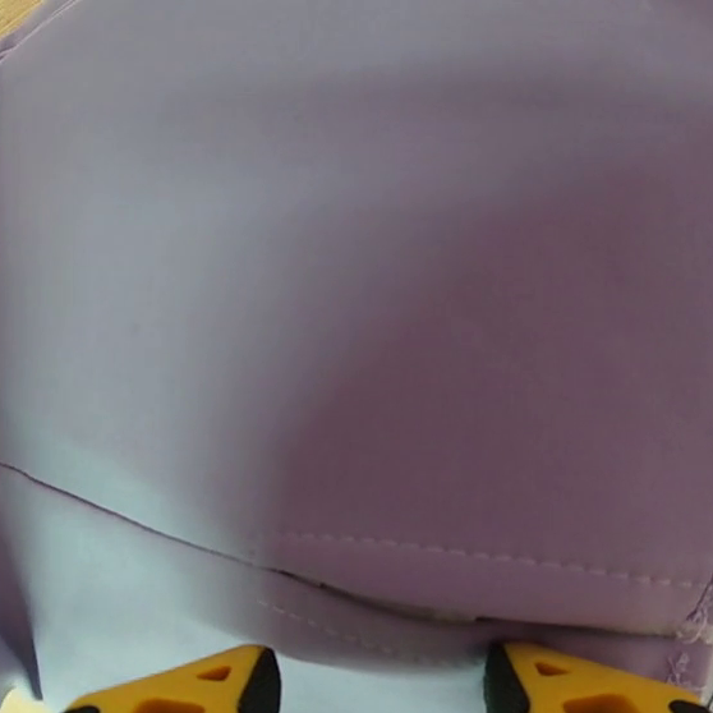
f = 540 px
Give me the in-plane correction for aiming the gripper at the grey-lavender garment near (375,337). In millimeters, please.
Left 3 millimeters, up 56 millimeters
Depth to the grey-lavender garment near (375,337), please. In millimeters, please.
About 81 millimeters
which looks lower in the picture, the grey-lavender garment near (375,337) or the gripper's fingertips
The gripper's fingertips
